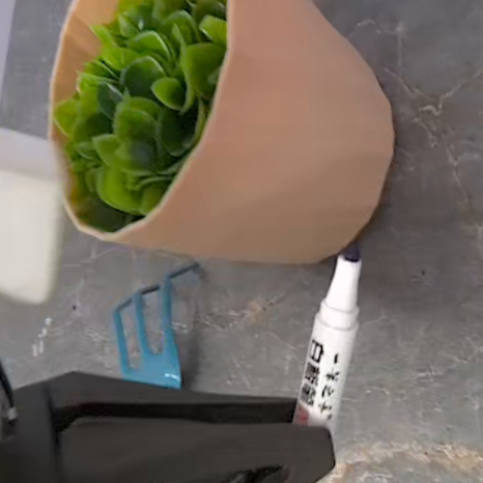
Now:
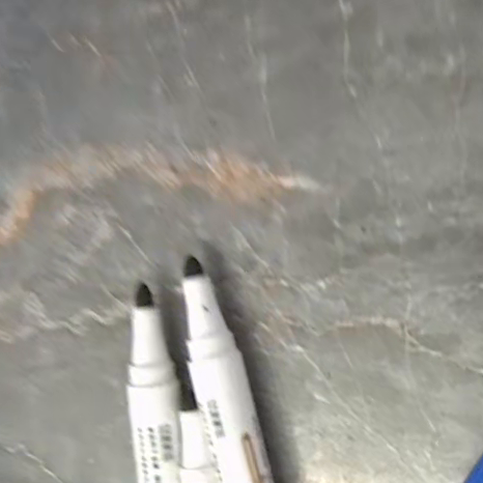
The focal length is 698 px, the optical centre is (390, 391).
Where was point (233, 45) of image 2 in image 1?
[461, 392]
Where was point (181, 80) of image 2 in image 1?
[433, 409]
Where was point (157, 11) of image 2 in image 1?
[422, 376]
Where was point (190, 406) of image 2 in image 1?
out of view
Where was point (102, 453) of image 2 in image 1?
out of view
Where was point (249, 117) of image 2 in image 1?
[468, 427]
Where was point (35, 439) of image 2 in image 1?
out of view
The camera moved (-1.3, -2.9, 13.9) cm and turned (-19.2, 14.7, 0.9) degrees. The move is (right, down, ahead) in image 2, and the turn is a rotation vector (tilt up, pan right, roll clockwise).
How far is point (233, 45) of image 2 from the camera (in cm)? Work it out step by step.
In image 1: (461, 392)
Lens distortion: small, but non-square pixels can throw off triangulation
Depth by eye ~ 16.7 cm
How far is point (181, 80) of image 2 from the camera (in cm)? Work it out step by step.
In image 1: (433, 409)
Lens distortion: small, but non-square pixels can throw off triangulation
Depth by eye ~ 17.5 cm
